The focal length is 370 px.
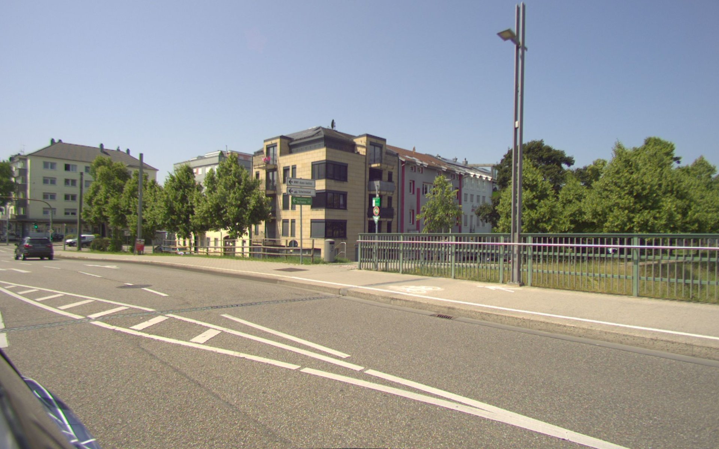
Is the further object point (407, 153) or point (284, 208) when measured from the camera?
point (407, 153)

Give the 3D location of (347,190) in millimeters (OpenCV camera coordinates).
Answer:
(-631, -3094, 36230)

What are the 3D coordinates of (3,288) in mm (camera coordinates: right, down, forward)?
(-9596, 1732, 10230)

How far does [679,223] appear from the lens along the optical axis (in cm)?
2278

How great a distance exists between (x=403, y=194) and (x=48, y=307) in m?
37.2

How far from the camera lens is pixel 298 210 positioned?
3706 centimetres

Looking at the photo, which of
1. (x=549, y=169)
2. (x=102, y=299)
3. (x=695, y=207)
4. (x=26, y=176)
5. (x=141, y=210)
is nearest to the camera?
(x=102, y=299)

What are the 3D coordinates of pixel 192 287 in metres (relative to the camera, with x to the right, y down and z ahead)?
(-4.49, 1.73, 10.37)

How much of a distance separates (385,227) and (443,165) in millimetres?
17377

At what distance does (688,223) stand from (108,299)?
117 feet

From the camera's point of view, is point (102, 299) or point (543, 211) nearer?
point (102, 299)

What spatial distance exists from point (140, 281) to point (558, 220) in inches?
1090

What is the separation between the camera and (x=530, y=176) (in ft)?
96.8

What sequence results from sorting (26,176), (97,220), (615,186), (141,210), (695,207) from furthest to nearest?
(26,176), (97,220), (141,210), (695,207), (615,186)

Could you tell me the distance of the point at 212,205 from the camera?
912 inches

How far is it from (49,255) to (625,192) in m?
39.4

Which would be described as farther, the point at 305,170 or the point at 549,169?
the point at 549,169

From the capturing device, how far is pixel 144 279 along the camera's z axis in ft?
40.5

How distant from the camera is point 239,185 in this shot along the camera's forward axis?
83.3ft

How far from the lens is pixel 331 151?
34.7m

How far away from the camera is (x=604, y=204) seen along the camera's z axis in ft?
82.3

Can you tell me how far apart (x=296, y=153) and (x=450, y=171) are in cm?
2046

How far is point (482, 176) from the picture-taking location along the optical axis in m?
55.6
